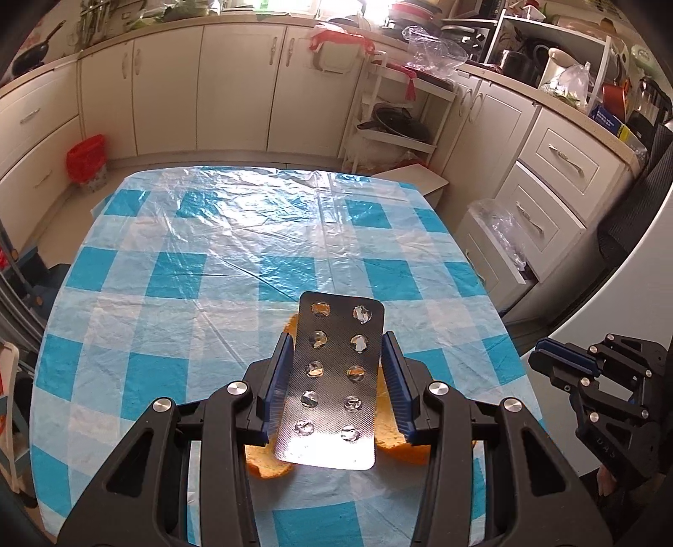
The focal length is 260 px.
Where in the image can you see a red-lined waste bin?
(86, 162)

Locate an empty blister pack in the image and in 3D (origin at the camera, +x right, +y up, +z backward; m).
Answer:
(335, 379), at (0.000, -0.048, -0.112)

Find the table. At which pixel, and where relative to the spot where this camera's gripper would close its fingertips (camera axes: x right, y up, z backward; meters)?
[177,261], offset (-0.157, 0.047, -0.094)

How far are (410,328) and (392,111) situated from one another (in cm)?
112.5

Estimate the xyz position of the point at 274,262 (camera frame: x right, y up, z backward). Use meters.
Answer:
(-0.060, 0.011, -0.253)

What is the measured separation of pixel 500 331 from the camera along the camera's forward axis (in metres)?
0.25

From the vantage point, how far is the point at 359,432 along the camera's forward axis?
0.10 meters

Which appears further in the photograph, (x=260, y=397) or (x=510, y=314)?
(x=510, y=314)

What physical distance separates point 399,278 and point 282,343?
7.59 inches

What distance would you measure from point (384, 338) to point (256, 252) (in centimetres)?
18.3

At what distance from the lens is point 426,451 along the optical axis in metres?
0.13

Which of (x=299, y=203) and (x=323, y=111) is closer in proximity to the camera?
(x=299, y=203)

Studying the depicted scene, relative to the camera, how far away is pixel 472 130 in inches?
31.55

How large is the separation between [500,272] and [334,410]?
2.364 feet

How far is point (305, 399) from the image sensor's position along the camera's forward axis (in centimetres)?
10.8

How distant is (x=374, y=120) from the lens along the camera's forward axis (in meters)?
0.94

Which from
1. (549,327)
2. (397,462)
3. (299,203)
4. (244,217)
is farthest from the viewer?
(549,327)

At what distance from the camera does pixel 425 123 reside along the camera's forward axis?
3.526 feet

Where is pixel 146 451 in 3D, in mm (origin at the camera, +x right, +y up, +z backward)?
(-54, -51, -46)

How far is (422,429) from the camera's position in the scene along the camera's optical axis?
62 mm
